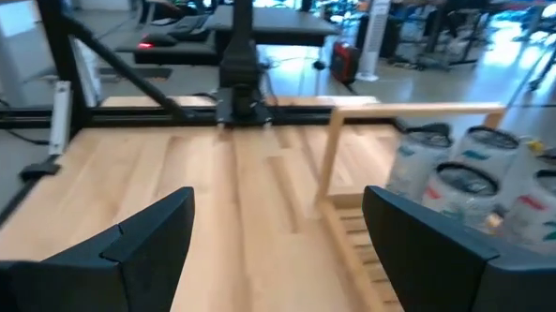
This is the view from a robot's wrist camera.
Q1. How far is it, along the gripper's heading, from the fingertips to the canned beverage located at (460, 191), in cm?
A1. Close to 14.6cm.

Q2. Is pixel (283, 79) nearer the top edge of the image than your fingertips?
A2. Yes.

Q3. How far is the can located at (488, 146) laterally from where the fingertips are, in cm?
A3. Something like 26.2cm to the right.

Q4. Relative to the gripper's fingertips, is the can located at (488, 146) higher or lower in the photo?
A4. The can located at (488, 146) is higher in the photo.

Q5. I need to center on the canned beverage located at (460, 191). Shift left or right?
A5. Pretty sure it's right.

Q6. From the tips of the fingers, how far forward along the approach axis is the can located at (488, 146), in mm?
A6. Estimated 234mm.

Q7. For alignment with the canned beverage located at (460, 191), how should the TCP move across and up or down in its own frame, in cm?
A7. It's 17.6cm to the right and 7.9cm down.

